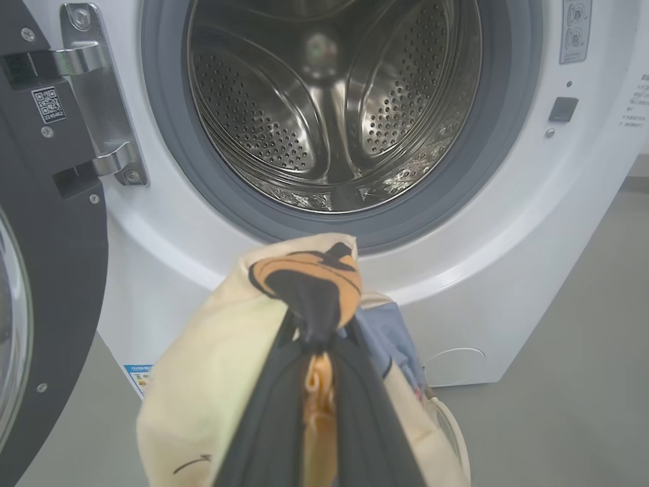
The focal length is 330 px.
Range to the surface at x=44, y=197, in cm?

20.5 cm.

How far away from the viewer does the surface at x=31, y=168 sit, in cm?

19.5 cm.

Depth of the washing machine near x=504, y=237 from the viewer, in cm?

36.1 cm.

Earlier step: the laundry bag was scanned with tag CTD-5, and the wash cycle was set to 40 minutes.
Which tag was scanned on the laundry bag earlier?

The laundry bag's tag was CTD-5.

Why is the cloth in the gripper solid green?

The cloth isn't green; it's mostly cream with an orange and black design.

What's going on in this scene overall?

A dark gripper is holding a bunched-up cream cloth with an orange and black design in front of a white front-loading washing machine. The machine's round door is swung open to the left, showing a shiny, empty-looking metal drum. The floor around it is plain grey.

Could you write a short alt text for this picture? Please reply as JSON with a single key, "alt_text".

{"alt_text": "A gripper holding a bundle of fabric in front of an open front-loading appliance with a metal drum"}

